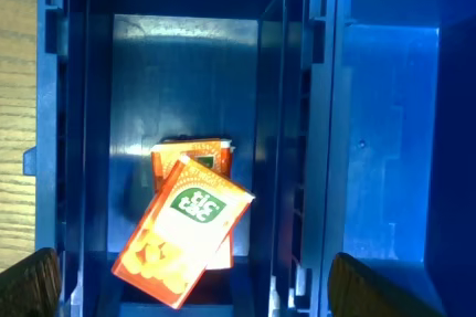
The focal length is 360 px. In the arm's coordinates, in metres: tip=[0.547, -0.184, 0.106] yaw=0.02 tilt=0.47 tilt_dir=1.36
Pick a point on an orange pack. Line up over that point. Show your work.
Orange pack: pixel (184, 231)
Going straight down, the gripper lands at: (180, 221)
Error right in the image ≈ 0.002 m
Error up in the image ≈ -0.004 m
Image right, in the arm's axes = (cos(yaw), sin(yaw)) = (cos(0.02), sin(0.02)) = (1.000, 0.020)
Image up, in the arm's axes = (-sin(yaw), cos(yaw)) = (-0.020, 1.000)
Move = error right · image right + error up · image up = 0.002 · (1.000, 0.020) + (-0.004) · (-0.020, 1.000) = (0.002, -0.004) m
New position = tip + move = (0.547, -0.184) + (0.002, -0.004) = (0.549, -0.188) m
Length of the move = √(0.002² + (-0.004)²) = 0.004 m
Lined up before the move (within 0.02 m)? 0.004 < 0.02, so yes
